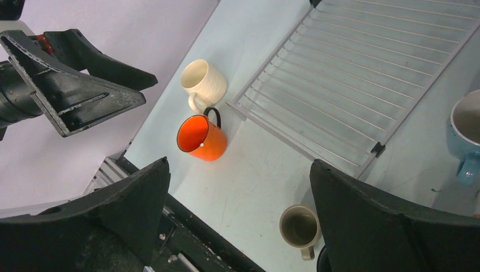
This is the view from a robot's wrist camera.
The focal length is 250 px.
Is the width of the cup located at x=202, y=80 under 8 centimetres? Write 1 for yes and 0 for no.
0

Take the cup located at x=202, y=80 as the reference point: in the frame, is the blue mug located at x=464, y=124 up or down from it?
down

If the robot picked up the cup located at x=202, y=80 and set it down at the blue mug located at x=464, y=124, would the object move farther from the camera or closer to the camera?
closer

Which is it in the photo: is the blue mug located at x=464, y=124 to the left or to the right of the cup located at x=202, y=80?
right

